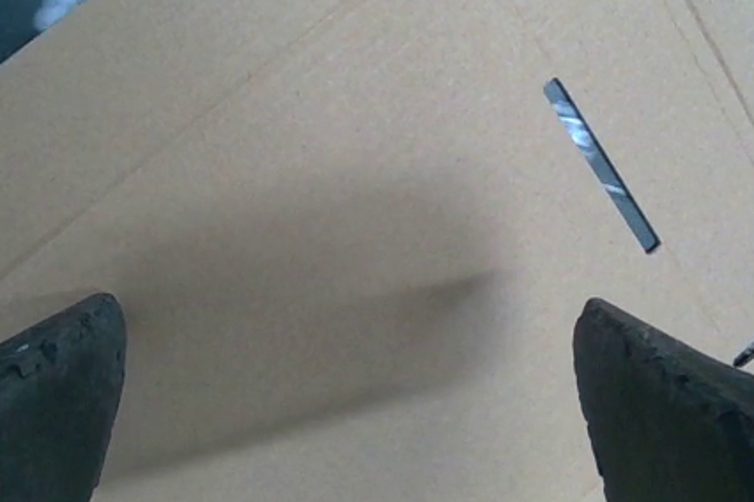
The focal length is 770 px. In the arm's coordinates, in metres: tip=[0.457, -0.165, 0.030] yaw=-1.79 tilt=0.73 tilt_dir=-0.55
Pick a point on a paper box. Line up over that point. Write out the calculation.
Paper box: pixel (331, 246)
Where the gripper would land: (332, 291)
Error right in the image ≈ 0.000 m
Error up in the image ≈ 0.009 m
Image right, in the arm's axes = (cos(yaw), sin(yaw)) = (cos(-1.79), sin(-1.79)) = (-0.217, -0.976)
Image up, in the arm's axes = (-sin(yaw), cos(yaw)) = (0.976, -0.217)
Move = error right * image right + error up * image up = 0.000 * (-0.217, -0.976) + 0.009 * (0.976, -0.217) = (0.009, -0.002) m
New position = tip + move = (0.457, -0.165) + (0.009, -0.002) = (0.466, -0.167) m
Length of the move = sqrt(0.009^2 + (-0.002)^2) = 0.009 m
Already lined up (within 0.02 m)? 0.009 < 0.02, so yes
